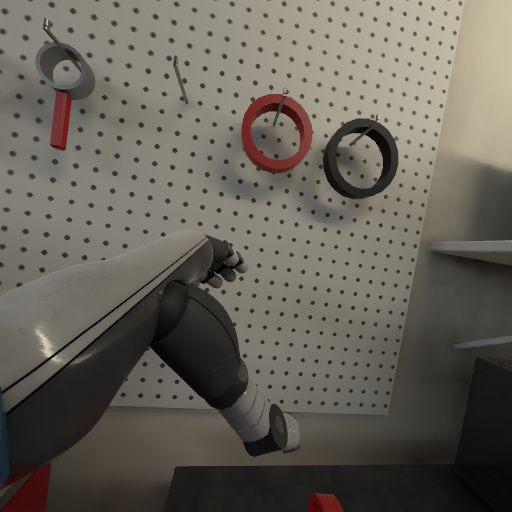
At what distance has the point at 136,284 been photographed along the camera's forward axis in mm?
82

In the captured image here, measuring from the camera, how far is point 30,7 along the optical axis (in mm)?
365

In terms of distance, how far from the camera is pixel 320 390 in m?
0.494

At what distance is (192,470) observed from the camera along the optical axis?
1.214ft

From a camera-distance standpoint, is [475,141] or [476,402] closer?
[476,402]

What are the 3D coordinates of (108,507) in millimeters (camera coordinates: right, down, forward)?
(-365, 623, 459)

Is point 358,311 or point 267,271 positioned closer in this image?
point 267,271

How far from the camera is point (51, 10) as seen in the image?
370 millimetres

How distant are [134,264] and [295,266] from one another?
16.14 inches

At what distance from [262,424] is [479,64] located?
1000mm

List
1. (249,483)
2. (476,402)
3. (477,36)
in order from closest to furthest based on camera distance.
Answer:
(249,483) < (476,402) < (477,36)

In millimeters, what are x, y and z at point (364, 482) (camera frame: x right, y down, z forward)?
(232, 484, 396)

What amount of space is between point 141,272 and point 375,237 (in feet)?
1.807

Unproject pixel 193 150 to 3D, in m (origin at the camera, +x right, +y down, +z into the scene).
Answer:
(-0.141, -0.239, 0.419)

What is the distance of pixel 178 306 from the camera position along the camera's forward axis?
0.308 feet

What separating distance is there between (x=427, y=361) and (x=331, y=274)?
0.430 meters

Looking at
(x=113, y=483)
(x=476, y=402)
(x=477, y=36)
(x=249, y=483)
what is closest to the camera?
(x=249, y=483)

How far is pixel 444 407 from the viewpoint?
1.898 ft

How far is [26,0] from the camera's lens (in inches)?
14.31

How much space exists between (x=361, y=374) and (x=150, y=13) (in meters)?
0.989

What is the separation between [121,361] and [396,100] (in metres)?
0.728

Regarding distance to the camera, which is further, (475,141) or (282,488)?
(475,141)

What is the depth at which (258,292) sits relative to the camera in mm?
457
